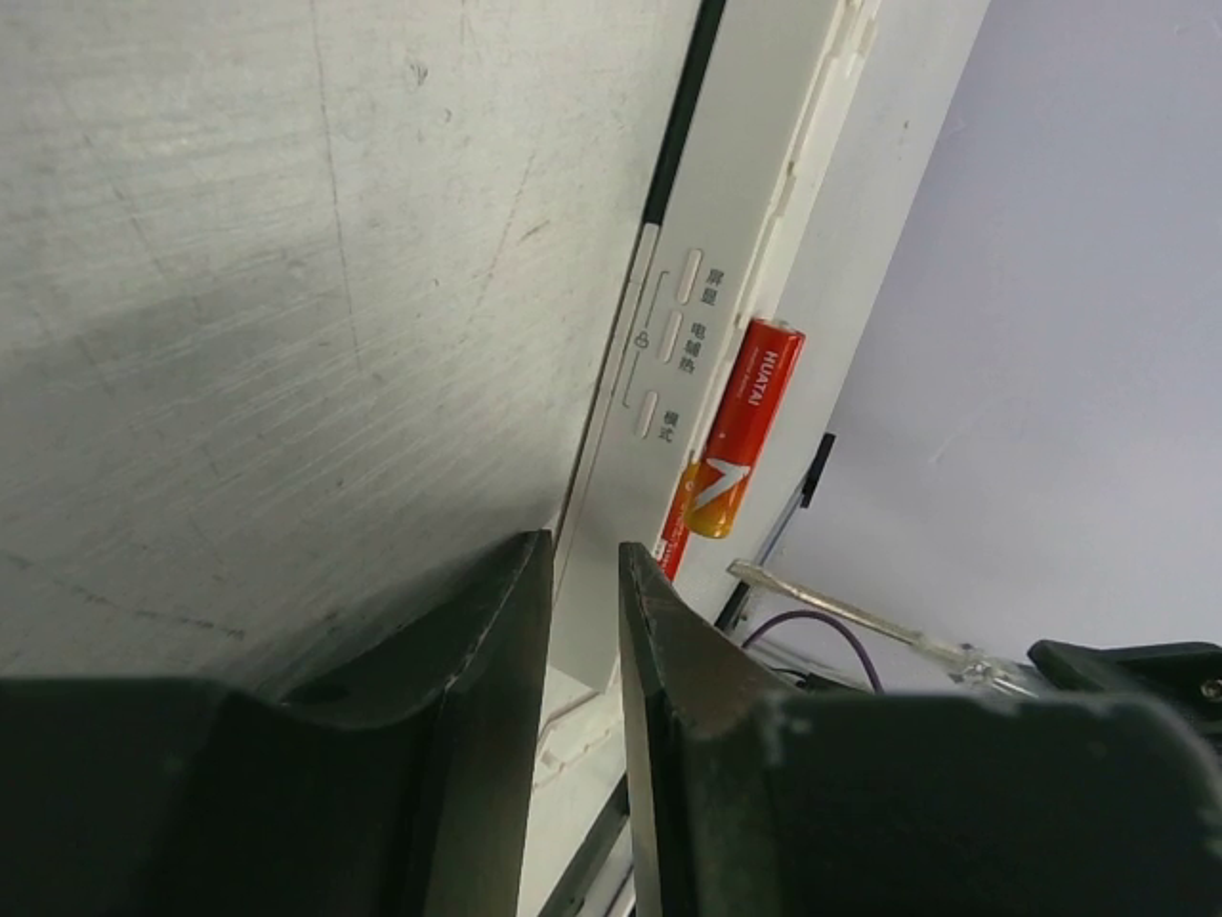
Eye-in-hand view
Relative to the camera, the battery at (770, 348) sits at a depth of 139 millimeters.
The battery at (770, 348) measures 11 millimeters across.
